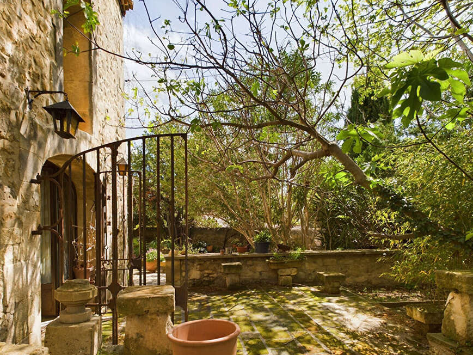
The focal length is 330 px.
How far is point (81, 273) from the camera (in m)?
4.797
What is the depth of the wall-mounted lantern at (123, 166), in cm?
515.6
